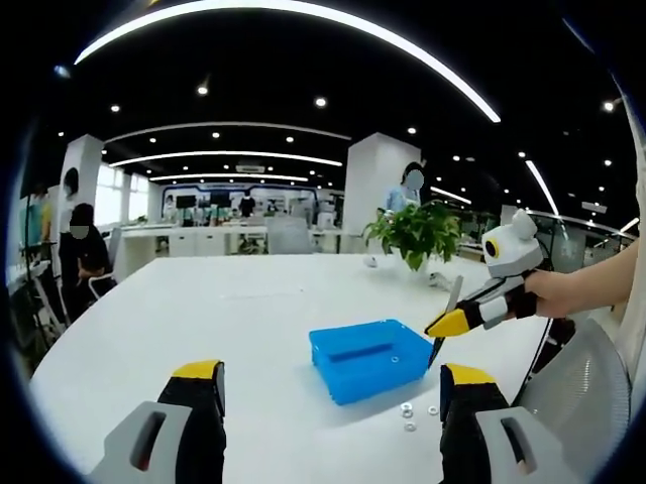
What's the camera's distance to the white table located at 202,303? Approx. 477 mm.
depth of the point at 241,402 Approx. 212 mm.
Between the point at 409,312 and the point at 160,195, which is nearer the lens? The point at 409,312.
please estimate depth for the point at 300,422 Approx. 198 mm.
